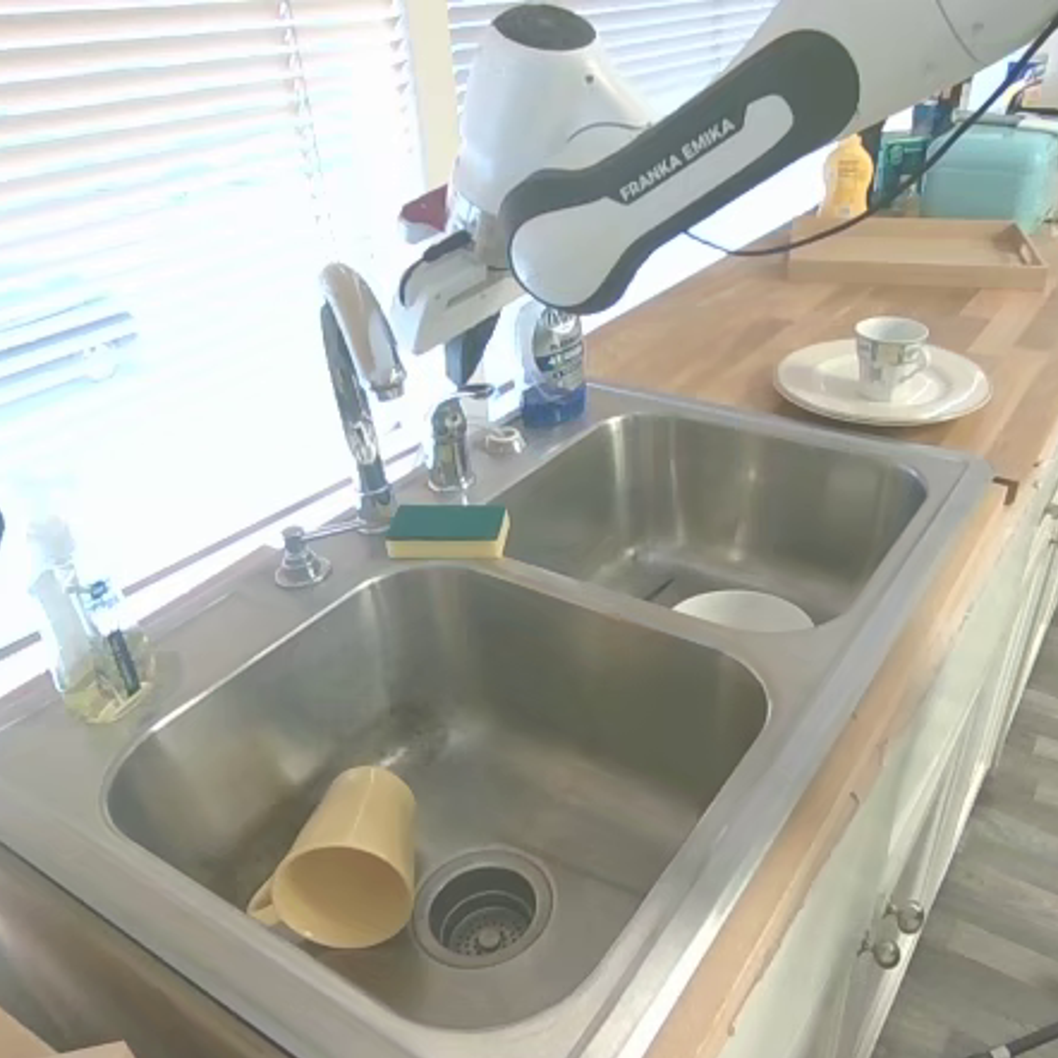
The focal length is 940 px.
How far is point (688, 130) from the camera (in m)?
0.554
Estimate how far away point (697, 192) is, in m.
0.576
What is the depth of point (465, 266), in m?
0.750
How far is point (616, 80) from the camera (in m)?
0.657
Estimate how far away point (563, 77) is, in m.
0.638
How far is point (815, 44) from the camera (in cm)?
51.5
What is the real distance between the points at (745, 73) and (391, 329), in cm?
36.0
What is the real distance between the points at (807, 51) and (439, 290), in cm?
33.5
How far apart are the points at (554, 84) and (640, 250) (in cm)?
13.9
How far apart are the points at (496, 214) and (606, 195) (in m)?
0.157
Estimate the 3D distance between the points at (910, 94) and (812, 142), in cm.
6.4
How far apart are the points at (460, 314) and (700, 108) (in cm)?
30.6
